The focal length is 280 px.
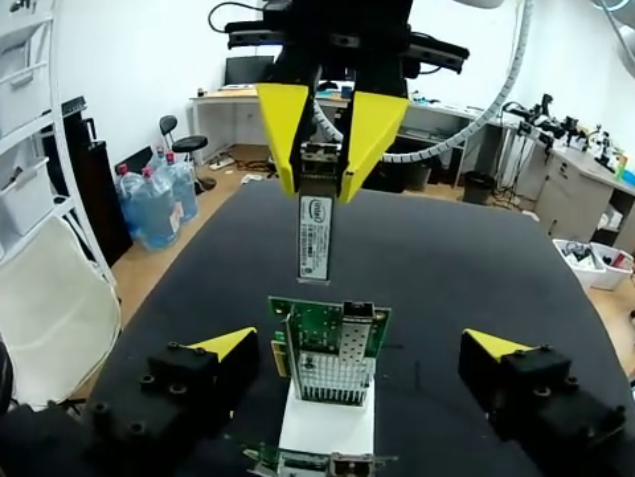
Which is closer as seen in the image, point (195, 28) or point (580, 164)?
point (580, 164)

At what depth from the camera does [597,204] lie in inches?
44.46

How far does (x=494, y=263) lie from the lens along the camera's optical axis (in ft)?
1.274

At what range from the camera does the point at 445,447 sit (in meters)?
0.180

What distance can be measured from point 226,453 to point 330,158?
0.818 feet

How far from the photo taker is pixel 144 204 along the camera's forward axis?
1460 mm

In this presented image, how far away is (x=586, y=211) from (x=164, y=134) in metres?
3.156

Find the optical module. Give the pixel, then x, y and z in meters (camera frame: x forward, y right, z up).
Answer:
[314, 223], at (0.130, -0.002, 0.007)

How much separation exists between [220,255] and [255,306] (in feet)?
0.391

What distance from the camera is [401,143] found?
7.596ft

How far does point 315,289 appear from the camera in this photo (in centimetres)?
35.2

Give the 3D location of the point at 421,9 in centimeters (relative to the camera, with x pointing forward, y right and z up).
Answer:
(187.2, 90.3, 221.5)

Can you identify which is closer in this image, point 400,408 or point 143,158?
point 400,408

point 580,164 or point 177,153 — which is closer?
point 580,164

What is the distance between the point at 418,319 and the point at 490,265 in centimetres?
18.2

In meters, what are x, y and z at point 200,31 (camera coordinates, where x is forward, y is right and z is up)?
(2.003, -1.249, 1.988)

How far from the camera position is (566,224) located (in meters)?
1.286

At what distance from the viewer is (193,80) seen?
2239 mm
